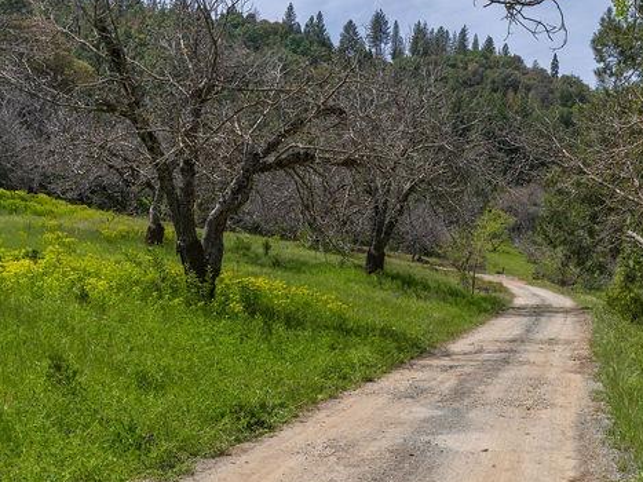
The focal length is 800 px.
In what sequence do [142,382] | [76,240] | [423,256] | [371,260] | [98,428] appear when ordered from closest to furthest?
[98,428] → [142,382] → [76,240] → [371,260] → [423,256]

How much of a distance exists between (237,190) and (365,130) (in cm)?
630

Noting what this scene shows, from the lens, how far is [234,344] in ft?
43.1

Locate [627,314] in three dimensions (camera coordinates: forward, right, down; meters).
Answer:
(25.95, 10.41, 2.51)

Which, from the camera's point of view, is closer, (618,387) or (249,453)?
(249,453)

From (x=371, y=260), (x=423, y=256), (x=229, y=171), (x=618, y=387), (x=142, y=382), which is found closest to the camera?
(x=142, y=382)

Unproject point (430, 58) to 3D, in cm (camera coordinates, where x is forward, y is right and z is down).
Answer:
(3273, 454, -751)

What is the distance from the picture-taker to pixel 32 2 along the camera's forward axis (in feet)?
57.8

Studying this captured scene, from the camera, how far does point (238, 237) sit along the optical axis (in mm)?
34170

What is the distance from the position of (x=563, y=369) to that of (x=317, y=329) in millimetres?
5049

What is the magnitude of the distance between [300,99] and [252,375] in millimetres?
8057

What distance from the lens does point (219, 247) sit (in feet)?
59.5

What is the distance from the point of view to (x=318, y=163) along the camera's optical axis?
703 inches

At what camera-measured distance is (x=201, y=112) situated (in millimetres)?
17267

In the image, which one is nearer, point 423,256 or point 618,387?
point 618,387

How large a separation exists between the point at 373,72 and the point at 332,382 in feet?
61.9

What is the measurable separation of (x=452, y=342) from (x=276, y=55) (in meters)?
8.22

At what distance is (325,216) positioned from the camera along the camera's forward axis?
19196 mm

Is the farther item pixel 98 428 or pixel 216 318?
pixel 216 318

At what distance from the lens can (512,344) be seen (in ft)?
63.6

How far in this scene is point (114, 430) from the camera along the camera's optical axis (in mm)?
8464

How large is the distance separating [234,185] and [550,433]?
926cm

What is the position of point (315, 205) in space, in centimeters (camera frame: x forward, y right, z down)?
(1900, -8, -82)
